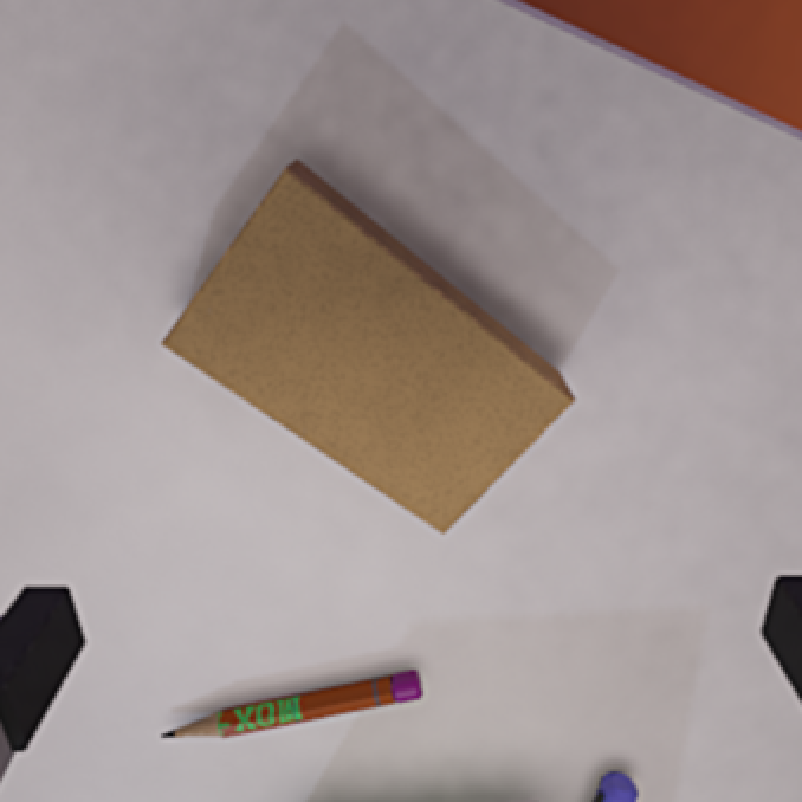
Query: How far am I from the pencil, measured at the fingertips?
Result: 16.4 cm.
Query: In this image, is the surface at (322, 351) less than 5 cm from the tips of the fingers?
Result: No.
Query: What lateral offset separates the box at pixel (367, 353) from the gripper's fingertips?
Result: Left 1.3 cm.
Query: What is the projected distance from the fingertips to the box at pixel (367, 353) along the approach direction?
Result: 8.5 cm.
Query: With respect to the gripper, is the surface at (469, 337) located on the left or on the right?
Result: Right.
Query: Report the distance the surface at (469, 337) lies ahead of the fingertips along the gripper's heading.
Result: 8.6 cm.
